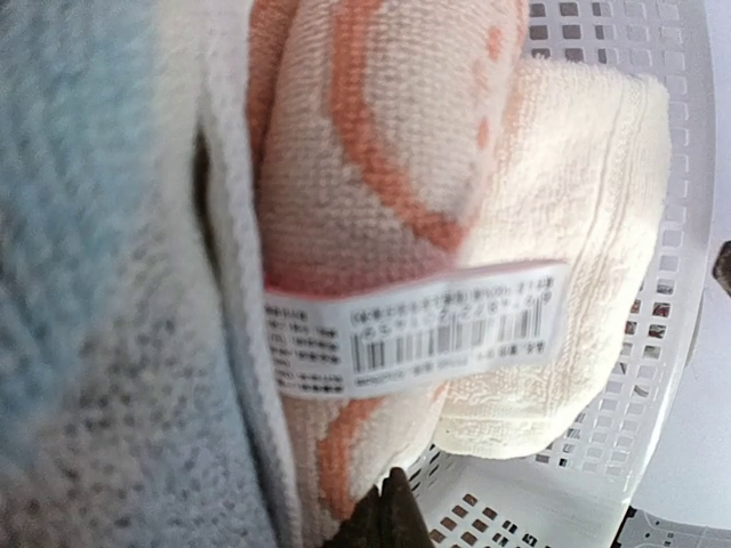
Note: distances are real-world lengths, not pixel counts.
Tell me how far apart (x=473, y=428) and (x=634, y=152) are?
0.328 feet

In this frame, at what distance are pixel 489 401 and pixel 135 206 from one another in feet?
0.362

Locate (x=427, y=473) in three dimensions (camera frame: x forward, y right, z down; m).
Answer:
(0.186, 0.028, 0.099)

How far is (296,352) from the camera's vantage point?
54 millimetres

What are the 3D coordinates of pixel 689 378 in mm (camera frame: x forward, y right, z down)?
(447, 486, 144)

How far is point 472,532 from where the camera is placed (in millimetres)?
176

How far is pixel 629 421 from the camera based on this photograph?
0.527 feet

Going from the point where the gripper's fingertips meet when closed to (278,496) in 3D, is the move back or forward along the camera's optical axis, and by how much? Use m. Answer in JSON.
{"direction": "back", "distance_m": 0.039}

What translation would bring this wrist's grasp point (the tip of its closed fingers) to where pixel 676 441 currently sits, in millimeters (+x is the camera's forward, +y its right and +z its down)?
(381, 507, 209)

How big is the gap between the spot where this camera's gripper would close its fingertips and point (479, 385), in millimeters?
43

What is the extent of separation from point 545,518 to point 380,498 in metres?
0.169

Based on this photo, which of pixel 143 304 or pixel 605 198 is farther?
pixel 605 198

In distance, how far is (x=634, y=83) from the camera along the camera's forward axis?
0.083m

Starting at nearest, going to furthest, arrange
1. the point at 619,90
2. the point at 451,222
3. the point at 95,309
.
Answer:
the point at 95,309
the point at 451,222
the point at 619,90

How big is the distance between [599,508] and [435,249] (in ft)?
0.692

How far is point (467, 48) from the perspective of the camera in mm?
52

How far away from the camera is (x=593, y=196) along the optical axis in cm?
9.3

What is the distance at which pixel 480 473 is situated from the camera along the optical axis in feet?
0.683

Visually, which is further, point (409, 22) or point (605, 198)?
point (605, 198)

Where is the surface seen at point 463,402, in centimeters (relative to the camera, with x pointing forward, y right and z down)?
(11.5, 2.8, 3.7)

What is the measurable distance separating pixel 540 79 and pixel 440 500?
0.688 ft

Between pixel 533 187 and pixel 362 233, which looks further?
pixel 533 187

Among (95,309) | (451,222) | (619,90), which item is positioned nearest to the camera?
(95,309)

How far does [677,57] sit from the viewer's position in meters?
0.100

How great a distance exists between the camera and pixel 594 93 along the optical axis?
0.082m

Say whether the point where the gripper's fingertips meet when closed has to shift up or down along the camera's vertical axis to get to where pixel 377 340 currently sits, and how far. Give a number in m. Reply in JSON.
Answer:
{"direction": "up", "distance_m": 0.045}
